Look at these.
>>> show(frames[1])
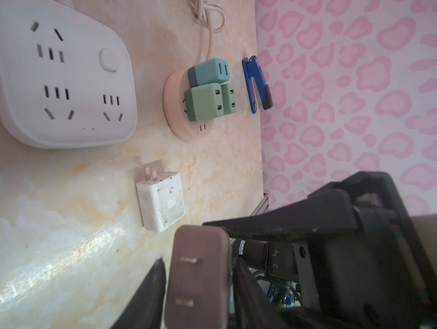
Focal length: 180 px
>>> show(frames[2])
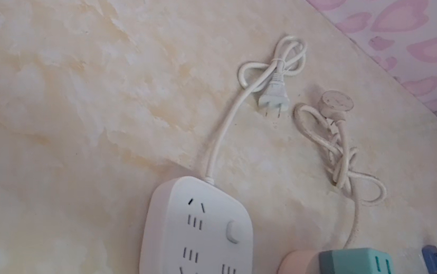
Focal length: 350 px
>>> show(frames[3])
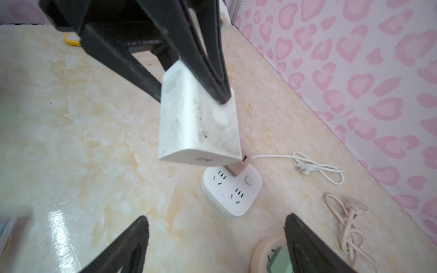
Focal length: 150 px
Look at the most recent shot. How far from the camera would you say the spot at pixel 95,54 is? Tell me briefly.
Looks like 0.094 m.
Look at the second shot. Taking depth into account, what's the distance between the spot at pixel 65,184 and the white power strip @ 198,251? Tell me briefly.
Around 0.117 m, point to point.
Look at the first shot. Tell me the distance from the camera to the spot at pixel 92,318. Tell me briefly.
Its depth is about 0.168 m.
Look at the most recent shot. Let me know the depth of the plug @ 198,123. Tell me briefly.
Approximately 0.084 m.
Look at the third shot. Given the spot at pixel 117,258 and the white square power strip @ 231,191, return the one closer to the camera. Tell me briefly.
Pretty sure it's the spot at pixel 117,258.
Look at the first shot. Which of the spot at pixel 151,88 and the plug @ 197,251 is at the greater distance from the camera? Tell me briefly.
The spot at pixel 151,88, it's more distant.
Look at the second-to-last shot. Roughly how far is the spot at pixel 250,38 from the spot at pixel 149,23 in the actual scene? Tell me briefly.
Approximately 0.161 m.
